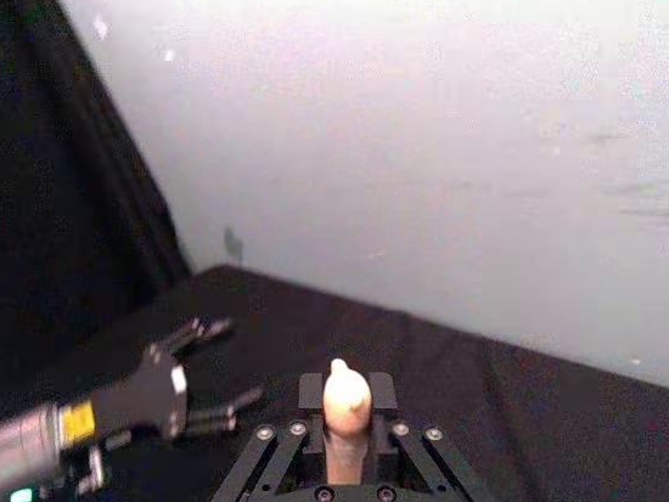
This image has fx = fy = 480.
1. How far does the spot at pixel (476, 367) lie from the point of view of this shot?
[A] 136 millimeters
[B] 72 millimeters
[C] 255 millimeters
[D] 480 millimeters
D
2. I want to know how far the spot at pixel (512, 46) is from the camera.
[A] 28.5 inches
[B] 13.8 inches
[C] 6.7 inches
B
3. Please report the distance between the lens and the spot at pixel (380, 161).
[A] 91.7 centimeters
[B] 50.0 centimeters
B
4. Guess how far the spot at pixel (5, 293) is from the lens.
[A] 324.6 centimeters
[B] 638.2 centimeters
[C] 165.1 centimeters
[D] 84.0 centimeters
D
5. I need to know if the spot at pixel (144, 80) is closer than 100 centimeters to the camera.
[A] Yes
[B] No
A
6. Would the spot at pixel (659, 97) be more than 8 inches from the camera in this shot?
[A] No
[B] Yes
B
